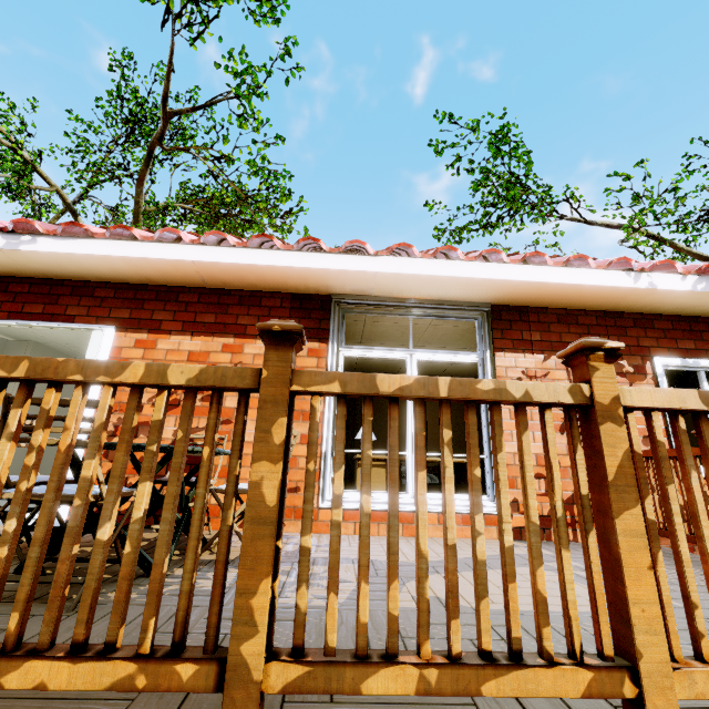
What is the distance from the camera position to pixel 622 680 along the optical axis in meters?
0.91

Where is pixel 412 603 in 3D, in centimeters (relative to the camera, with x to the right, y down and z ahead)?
(30, 130, 185)

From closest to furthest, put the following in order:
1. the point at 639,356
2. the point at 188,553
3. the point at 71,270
the point at 188,553 → the point at 71,270 → the point at 639,356

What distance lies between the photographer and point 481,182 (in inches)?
459

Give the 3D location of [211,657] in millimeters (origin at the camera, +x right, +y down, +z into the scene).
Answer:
(-360, 760, 889)

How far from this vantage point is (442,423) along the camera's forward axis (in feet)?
3.64

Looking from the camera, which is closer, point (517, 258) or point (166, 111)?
point (517, 258)

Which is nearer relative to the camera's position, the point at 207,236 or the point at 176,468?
the point at 176,468

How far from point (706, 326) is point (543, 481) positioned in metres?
3.11

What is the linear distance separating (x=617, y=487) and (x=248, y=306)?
4.01 metres

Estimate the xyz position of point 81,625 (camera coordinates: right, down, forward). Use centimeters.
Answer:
(-70, 69, 90)

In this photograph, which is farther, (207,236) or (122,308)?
(122,308)

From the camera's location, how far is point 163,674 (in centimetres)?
87

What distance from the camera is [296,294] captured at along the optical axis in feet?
14.5

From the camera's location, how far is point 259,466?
1.01 m

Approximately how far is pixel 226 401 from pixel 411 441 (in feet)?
6.97

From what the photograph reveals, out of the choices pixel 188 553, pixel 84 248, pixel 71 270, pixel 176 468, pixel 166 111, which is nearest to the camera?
pixel 188 553

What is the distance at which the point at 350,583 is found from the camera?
6.98ft

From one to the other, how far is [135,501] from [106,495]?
8 cm

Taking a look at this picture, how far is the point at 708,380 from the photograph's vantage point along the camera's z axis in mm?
4543

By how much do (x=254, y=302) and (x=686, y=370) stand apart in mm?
5553

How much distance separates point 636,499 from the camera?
104 cm

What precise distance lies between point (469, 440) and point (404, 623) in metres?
1.09
